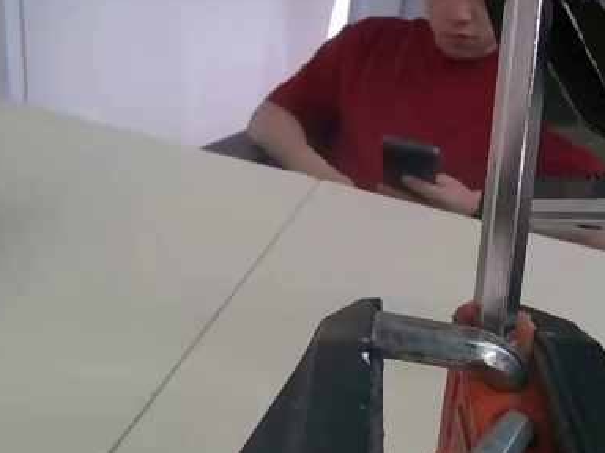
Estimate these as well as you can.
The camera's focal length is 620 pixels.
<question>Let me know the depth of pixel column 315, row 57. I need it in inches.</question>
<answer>45.1 inches.</answer>
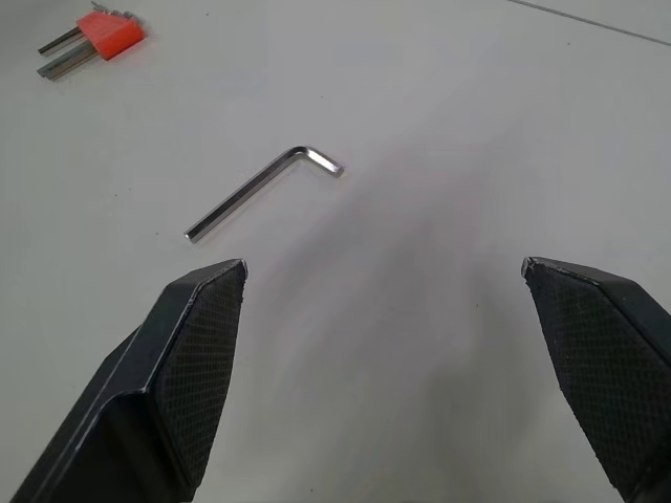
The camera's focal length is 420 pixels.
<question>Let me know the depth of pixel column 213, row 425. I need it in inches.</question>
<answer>3.0 inches.</answer>
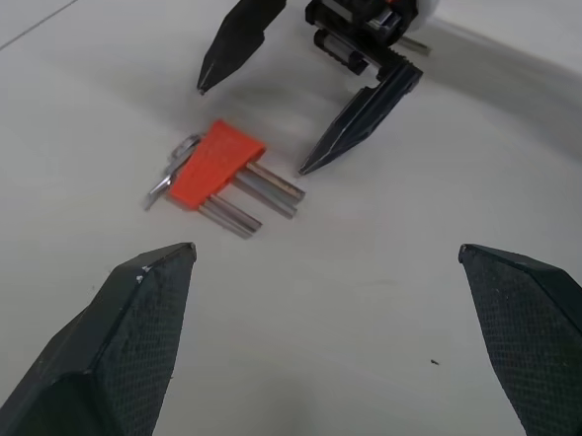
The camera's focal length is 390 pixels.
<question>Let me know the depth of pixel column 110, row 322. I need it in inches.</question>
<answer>2.4 inches.</answer>
